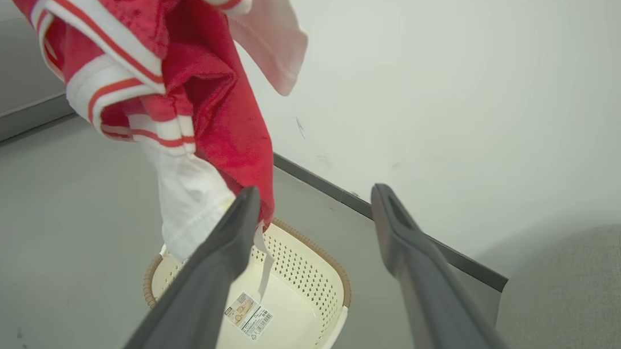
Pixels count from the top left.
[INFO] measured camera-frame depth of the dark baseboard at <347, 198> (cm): 73.1
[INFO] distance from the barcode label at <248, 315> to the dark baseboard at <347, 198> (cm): 36.5
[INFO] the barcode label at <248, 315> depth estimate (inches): 20.9
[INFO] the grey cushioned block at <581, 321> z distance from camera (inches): 11.3
